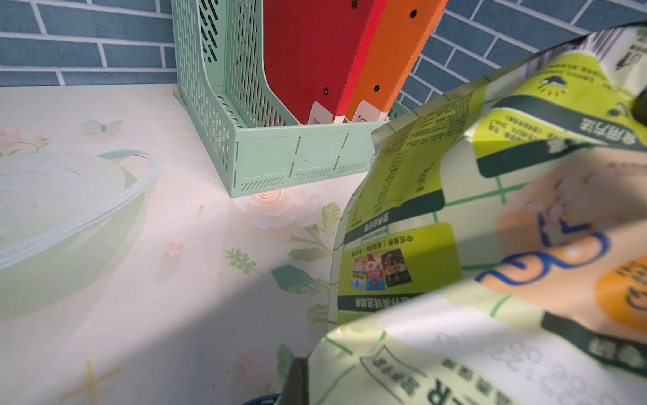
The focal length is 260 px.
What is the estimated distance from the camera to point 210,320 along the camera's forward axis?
0.219 metres

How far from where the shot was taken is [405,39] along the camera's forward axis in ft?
1.181

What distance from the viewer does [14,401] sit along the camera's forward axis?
149mm

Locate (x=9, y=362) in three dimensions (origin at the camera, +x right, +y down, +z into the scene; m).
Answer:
(-0.219, 0.104, 0.160)

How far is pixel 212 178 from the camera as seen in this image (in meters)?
0.336

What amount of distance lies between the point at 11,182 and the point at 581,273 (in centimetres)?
42.5

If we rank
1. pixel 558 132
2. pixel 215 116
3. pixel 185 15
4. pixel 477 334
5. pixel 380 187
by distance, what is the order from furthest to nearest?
pixel 185 15
pixel 215 116
pixel 380 187
pixel 558 132
pixel 477 334

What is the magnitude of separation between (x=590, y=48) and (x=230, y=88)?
479mm

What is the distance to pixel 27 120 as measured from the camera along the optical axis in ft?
1.010

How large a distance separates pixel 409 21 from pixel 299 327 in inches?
14.74

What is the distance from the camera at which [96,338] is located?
0.185 meters

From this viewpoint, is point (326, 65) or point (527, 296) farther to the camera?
point (326, 65)

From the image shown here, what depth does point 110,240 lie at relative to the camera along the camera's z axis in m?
0.240

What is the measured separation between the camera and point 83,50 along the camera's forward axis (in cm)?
39.2

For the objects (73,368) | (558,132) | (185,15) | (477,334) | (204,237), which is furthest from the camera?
(185,15)

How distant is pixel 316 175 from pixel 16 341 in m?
0.335

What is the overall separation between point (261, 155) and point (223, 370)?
210 millimetres

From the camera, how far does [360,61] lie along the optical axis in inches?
12.21

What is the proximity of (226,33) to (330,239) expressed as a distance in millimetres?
374

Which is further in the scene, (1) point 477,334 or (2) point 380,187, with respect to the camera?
(2) point 380,187

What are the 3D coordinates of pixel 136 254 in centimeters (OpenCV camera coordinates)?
(-18.3, 4.8, 23.8)

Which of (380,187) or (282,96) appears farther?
(282,96)

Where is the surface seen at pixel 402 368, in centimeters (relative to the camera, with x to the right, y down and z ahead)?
(2.0, 4.1, 6.7)
